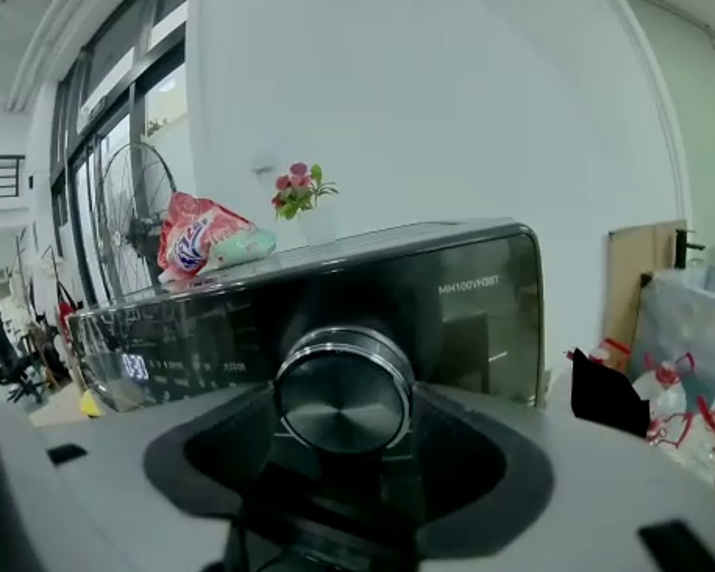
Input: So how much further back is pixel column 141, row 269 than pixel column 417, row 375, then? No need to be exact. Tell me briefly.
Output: Estimated 1369 mm.
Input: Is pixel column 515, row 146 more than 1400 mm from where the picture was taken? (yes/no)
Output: no
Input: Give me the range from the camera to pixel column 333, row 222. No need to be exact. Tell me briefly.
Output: 416 mm or so.
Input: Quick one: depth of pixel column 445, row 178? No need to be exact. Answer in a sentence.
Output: Its depth is about 774 mm.
